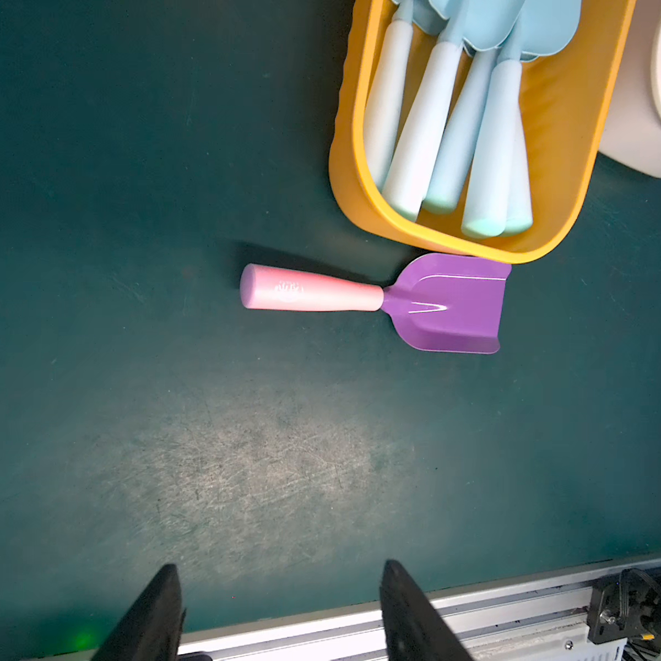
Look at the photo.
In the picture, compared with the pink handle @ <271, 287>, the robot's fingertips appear lower.
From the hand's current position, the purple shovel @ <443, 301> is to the right.
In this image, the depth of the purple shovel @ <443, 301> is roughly 28 cm.
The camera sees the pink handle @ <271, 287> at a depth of 23 cm.
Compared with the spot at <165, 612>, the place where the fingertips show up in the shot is higher.
